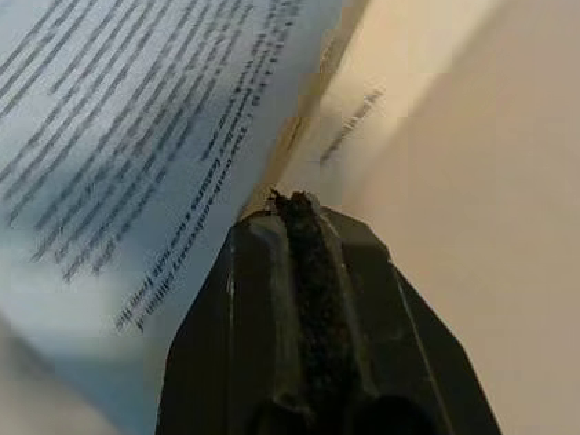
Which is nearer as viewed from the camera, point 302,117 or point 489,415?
point 489,415

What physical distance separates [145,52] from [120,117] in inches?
0.64

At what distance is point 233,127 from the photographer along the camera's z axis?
11.3 cm

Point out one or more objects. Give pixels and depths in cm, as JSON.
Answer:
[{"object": "printed page", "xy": [68, 59], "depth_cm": 12.2}]

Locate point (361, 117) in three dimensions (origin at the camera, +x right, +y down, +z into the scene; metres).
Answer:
(0.014, -0.020, 0.113)

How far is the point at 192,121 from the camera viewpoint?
0.114 metres

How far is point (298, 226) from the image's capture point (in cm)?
8.4

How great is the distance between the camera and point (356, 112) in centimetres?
11.4

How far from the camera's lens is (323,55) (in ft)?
0.384

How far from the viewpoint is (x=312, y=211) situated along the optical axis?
8.6 centimetres

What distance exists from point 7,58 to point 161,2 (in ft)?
0.127

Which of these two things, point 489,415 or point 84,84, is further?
point 84,84

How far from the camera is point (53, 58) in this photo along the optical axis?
0.123m

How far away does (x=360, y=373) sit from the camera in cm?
6.2

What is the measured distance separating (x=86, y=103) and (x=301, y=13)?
0.165 feet

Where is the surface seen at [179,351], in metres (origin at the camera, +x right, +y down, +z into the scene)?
(-0.013, 0.016, 0.067)

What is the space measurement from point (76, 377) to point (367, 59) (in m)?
0.084
